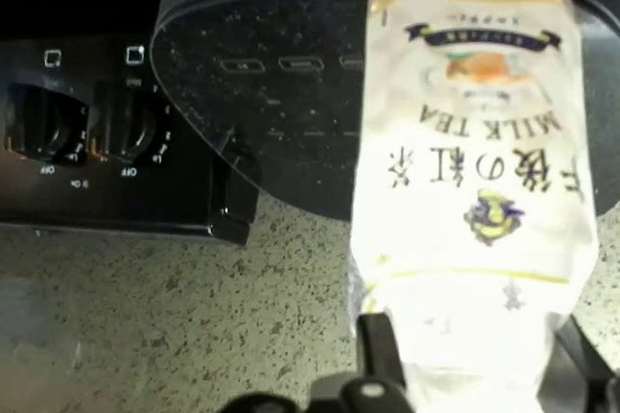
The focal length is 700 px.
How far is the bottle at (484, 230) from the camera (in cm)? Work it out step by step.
True size ~ 5.8 cm
Edges: (352, 230), (595, 230)
Apparent size = 595 - 352 = 243 px
Distance = focal length * true size / apparent size = 700 * 5.8 / 243 = 16.7 cm
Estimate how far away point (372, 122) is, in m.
0.18
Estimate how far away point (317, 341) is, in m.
0.56
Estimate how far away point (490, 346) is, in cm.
15.6
